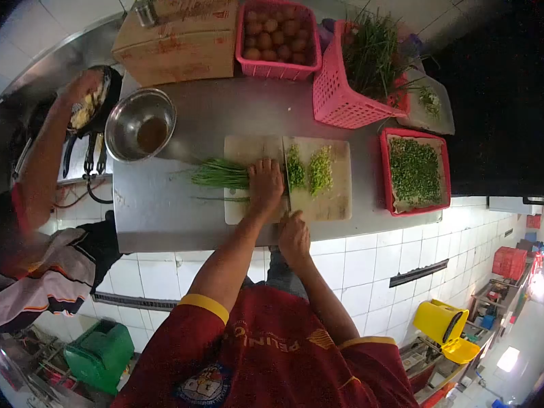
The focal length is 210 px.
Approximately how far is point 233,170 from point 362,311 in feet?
5.57

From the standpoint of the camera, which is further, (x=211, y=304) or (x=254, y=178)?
(x=254, y=178)

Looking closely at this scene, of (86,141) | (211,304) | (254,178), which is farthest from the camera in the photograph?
(86,141)

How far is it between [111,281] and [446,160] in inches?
84.16

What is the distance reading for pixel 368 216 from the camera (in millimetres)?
601

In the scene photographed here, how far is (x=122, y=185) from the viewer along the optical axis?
467 mm

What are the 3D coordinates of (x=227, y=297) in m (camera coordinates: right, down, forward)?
(-0.074, 0.157, 0.320)

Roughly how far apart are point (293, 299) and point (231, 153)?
381 millimetres

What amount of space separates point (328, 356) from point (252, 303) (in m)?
0.19

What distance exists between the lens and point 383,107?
0.36 metres

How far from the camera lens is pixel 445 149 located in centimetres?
59.6

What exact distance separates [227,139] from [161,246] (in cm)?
33.5

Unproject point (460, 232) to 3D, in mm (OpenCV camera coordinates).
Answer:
(2409, 347, 1832)

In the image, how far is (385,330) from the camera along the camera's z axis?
1601mm

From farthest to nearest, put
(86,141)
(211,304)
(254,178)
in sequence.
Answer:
(86,141), (254,178), (211,304)

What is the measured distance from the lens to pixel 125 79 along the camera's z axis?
17.61 inches

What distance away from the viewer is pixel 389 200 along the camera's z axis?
1.874ft

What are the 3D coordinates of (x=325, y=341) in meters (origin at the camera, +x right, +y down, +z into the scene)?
(0.089, 0.223, 0.279)

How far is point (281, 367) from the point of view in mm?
214

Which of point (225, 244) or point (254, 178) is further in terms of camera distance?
point (254, 178)

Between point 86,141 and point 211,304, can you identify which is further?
point 86,141

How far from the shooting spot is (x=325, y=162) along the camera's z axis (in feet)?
1.82

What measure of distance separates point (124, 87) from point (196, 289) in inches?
24.16
